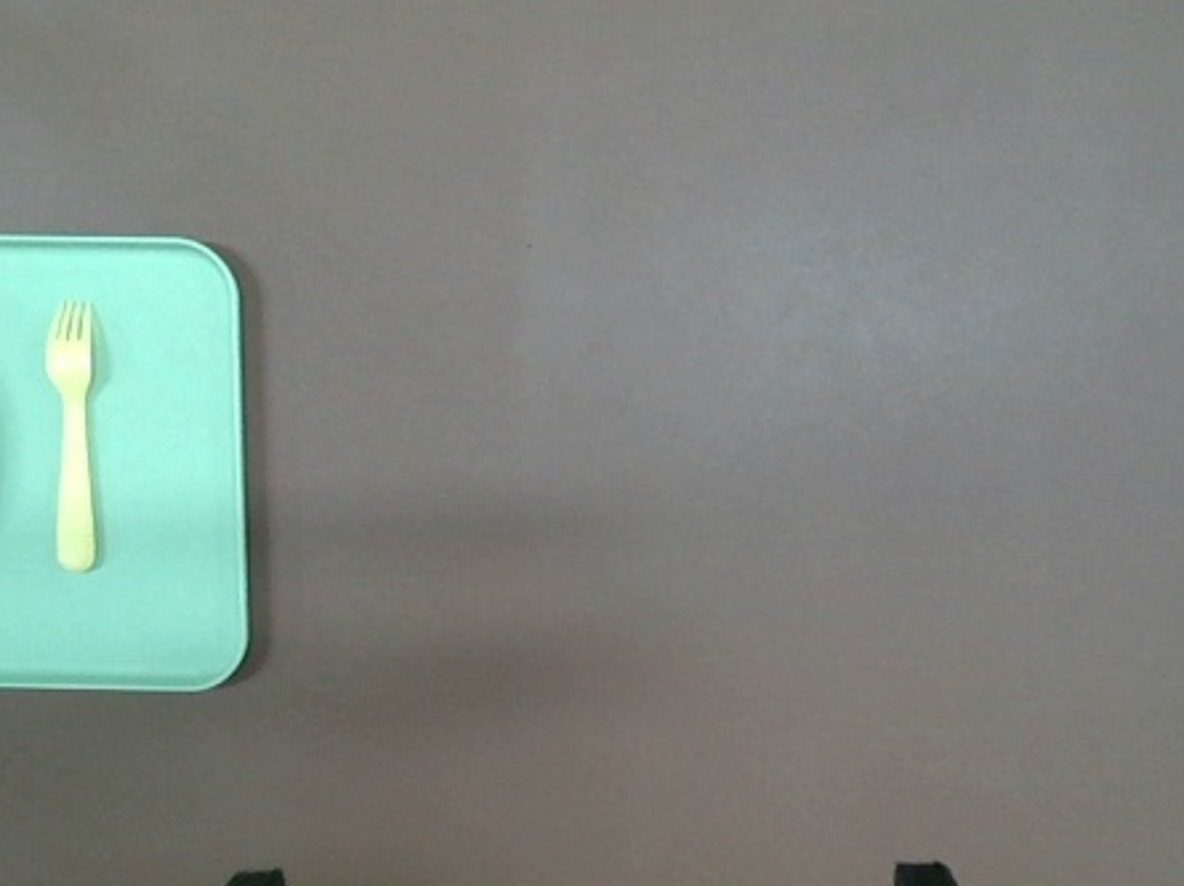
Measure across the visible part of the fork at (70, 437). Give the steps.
True size ≈ 15.8 cm
Opposite edges: (68, 301), (72, 570)
Size in pixels = √((72 − 68)² + (570 − 301)²) = 269 px
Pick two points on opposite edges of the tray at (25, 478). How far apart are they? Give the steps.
True size ≈ 26.5 cm
Opposite edges: (25, 238), (25, 685)
Size in pixels = 685 − 238 = 447 px
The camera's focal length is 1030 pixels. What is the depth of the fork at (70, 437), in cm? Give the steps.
Distance = focal length × true size ÷ size in pixels = 1030 × 15.8 ÷ 269 = 60.5 cm
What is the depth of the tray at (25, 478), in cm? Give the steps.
Distance = focal length × true size ÷ size in pixels = 1030 × 26.5 ÷ 447 = 61.1 cm
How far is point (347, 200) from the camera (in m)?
0.59
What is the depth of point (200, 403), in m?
0.60
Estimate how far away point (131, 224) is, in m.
0.59
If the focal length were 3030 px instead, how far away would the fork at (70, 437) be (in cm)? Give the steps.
Distance = focal length × true size ÷ size in pixels = 3030 × 15.8 ÷ 269 = 178.0 cm
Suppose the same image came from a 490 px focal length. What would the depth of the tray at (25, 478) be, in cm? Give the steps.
Distance = focal length × true size ÷ size in pixels = 490 × 26.5 ÷ 447 = 29.0 cm
